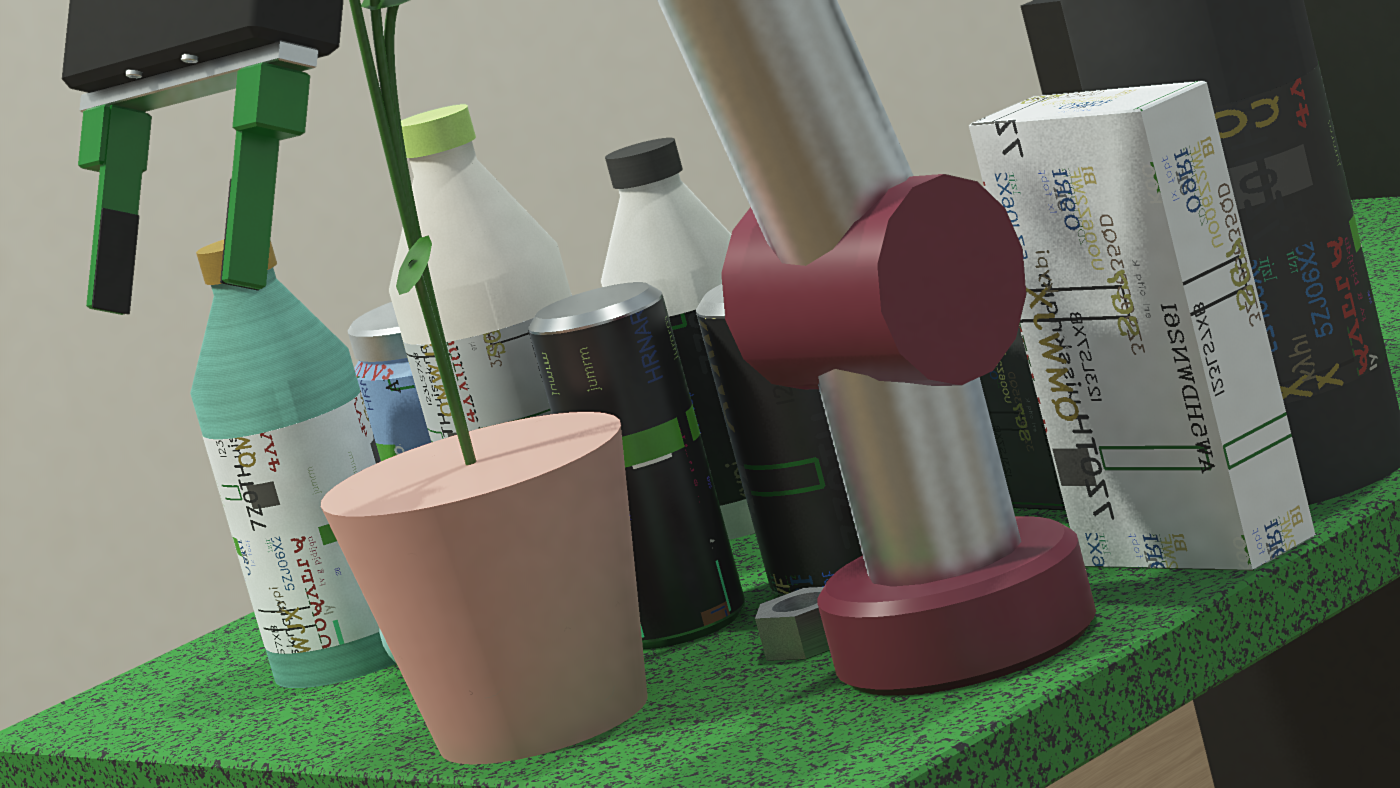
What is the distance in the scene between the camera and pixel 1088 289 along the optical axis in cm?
157.7

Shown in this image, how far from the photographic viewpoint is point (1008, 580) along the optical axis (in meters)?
1.514

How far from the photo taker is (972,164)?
514.1cm

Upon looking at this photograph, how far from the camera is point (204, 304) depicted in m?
4.637

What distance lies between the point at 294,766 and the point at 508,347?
0.189 metres

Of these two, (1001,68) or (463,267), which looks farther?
(1001,68)

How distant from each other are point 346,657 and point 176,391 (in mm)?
2908

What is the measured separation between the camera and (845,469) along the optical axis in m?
1.537

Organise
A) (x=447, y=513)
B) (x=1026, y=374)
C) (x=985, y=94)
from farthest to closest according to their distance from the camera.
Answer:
1. (x=985, y=94)
2. (x=1026, y=374)
3. (x=447, y=513)

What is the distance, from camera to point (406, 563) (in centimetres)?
155.4

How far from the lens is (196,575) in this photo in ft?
15.246

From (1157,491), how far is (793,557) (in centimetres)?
15.9

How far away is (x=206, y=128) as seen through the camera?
15.187 ft

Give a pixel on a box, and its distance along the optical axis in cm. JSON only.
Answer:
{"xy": [1146, 329], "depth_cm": 156.2}

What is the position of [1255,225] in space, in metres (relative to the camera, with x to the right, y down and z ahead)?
(0.205, -0.062, 1.608)

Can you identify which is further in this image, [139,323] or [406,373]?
[139,323]

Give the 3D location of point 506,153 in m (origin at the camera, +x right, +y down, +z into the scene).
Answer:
(-0.214, -0.266, 4.817)

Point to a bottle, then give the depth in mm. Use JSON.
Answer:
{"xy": [281, 470], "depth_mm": 1732}

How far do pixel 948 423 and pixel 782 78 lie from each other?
0.451 ft
